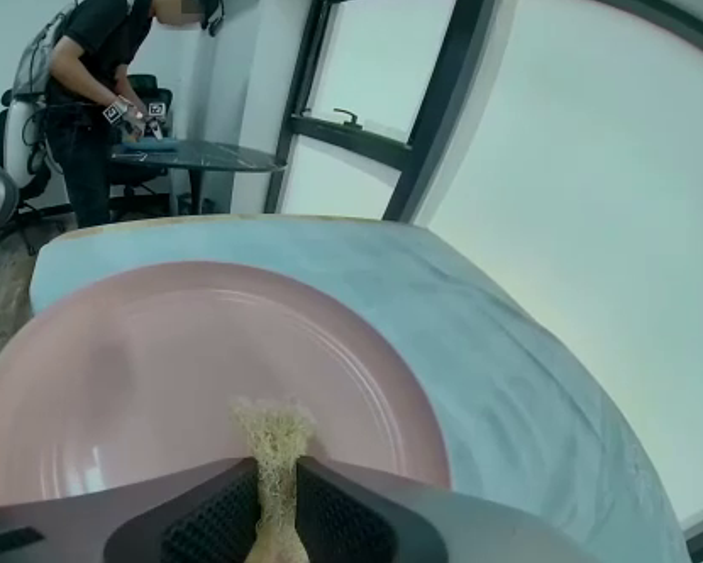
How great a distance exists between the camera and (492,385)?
0.265 metres

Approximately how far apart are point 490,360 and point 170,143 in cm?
115.7

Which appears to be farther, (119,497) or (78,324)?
(78,324)

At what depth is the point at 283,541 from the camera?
0.246 ft

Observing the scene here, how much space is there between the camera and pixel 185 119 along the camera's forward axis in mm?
1480

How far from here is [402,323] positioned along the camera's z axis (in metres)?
0.286

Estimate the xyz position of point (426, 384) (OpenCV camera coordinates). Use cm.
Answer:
(7.0, 8.8, 22.1)

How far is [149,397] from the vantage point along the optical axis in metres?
0.109

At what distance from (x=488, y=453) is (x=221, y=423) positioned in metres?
0.218

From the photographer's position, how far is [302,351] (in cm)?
18.5

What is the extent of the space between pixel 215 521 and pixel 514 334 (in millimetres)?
469

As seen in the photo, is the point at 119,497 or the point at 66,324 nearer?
the point at 119,497

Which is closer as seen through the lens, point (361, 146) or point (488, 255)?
point (488, 255)

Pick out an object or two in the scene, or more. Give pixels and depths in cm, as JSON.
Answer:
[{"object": "thin yellowish sponge", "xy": [275, 433], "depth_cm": 9.7}, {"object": "plate", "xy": [161, 377], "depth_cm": 12.2}]

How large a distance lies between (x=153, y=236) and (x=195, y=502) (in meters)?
0.294

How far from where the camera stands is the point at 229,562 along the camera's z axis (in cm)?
5.0

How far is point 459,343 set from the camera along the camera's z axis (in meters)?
0.305

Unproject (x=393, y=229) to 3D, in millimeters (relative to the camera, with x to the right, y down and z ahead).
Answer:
(94, -114, 586)
